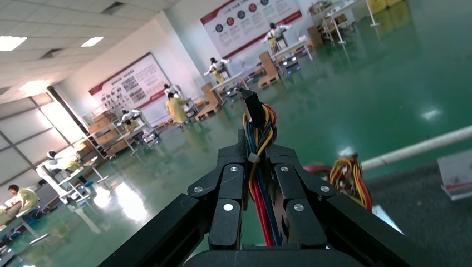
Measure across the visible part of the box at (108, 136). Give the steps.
True size: about 71.5 cm
Edges: (97, 142), (117, 132)
Size in the image = sqrt((117 - 97)^2 + (142 - 132)^2) = 22 px
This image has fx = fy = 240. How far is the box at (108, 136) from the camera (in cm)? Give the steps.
Depth = focal length * true size / size in the image = 240 * 71.5 / 22 = 780.0 cm
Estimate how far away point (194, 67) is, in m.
7.75
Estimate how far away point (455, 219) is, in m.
0.52
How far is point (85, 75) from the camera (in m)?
7.81
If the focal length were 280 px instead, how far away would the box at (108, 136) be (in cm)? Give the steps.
Depth = focal length * true size / size in the image = 280 * 71.5 / 22 = 910.0 cm
